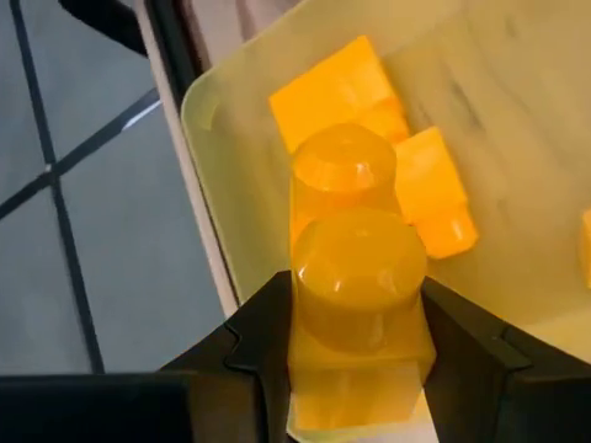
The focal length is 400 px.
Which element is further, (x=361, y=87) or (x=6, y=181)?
(x=6, y=181)

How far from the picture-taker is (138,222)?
1563 mm

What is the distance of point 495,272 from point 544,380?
0.153 metres

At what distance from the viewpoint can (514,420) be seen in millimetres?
56

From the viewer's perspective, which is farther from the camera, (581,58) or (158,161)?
(158,161)

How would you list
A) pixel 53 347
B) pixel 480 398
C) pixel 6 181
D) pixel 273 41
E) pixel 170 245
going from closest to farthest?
pixel 480 398
pixel 273 41
pixel 170 245
pixel 53 347
pixel 6 181

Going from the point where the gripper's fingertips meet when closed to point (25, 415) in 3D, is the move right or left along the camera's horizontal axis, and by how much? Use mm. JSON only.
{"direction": "left", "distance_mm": 41}

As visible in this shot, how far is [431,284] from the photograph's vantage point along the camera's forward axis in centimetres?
9.6

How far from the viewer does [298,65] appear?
22.2 cm

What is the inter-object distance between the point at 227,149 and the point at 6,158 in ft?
7.575

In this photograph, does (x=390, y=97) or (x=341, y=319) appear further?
(x=390, y=97)

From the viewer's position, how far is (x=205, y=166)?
0.661 ft

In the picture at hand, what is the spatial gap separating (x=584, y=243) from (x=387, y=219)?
131mm

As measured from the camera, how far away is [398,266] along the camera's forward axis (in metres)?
0.072

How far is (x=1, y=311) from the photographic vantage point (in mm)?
1993

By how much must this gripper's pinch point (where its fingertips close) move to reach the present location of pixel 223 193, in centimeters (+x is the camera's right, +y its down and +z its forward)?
(-5.3, -3.4, 9.8)

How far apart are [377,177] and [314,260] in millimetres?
29

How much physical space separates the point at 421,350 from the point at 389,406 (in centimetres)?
1.9

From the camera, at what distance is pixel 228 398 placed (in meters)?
0.048

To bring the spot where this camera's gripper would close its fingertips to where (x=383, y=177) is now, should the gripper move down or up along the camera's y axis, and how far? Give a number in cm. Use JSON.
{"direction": "up", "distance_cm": 3.0}

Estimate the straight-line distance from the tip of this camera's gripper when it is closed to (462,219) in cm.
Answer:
9.4

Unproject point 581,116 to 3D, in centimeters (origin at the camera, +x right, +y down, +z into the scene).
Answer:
(13.4, -4.9, 17.7)

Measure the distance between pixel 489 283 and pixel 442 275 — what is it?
0.023 meters

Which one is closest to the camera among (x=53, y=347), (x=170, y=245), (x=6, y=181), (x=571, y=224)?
(x=571, y=224)

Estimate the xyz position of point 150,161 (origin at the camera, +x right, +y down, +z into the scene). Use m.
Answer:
(-0.544, -0.225, 1.543)

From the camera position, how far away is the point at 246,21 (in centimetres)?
27.4

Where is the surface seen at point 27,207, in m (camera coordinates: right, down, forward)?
(-1.254, -0.066, 1.938)
